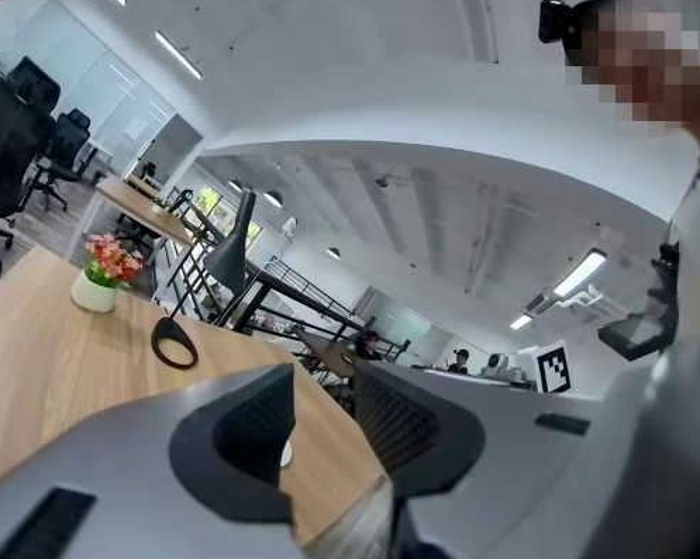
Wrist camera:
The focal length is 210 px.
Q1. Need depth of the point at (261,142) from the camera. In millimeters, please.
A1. 2218 mm.

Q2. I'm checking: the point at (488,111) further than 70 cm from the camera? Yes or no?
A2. Yes.

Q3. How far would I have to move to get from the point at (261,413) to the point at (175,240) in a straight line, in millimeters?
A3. 2103 mm.

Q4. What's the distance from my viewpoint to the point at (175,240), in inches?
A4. 58.8 in.

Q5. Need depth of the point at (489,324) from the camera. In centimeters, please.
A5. 553.4 cm.

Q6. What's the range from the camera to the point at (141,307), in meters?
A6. 0.497 m.

